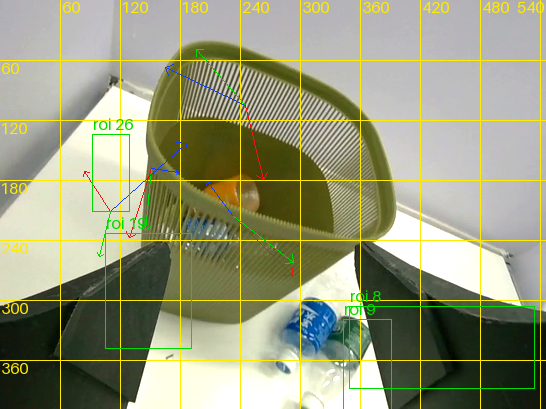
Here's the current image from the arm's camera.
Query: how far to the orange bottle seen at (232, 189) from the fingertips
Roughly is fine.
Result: 36 cm
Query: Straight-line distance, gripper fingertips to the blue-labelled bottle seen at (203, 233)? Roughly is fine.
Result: 14 cm
